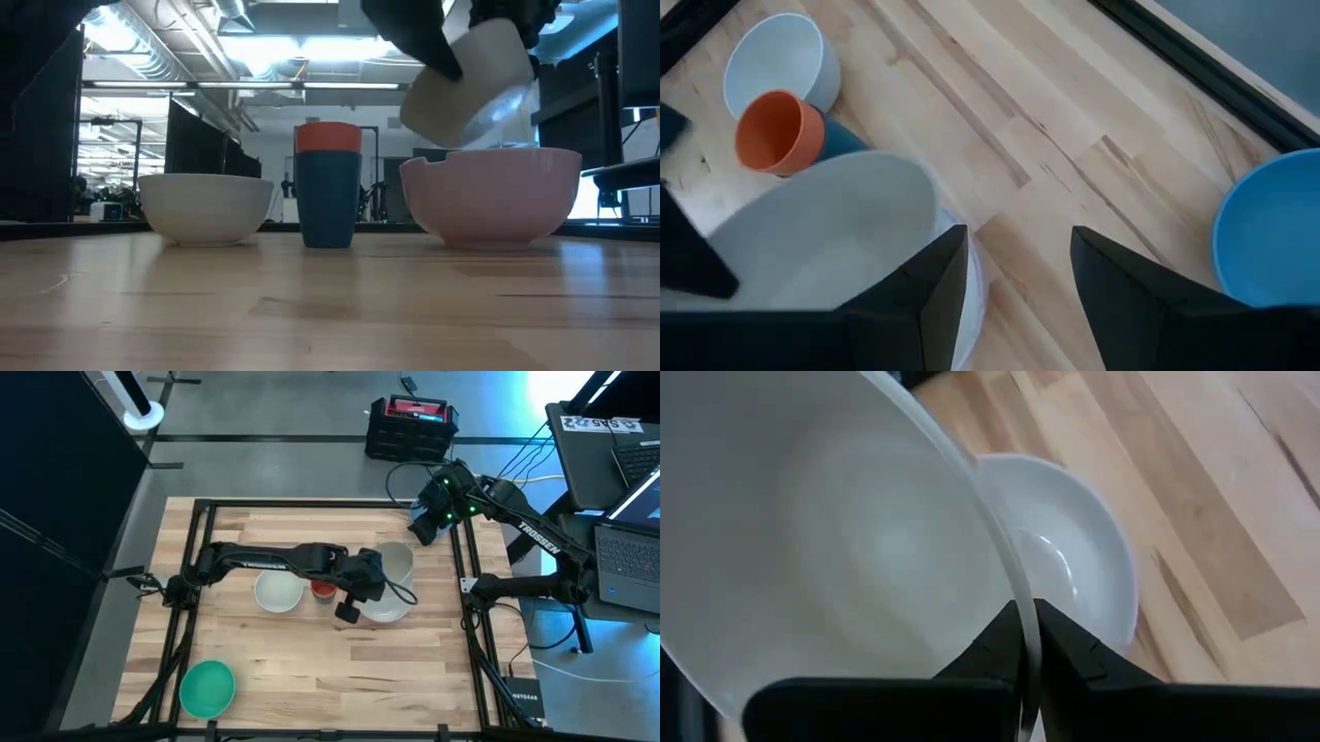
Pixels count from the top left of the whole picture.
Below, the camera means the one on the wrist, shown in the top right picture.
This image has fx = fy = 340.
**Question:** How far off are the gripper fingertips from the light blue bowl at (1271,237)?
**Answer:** Approximately 29.8 cm.

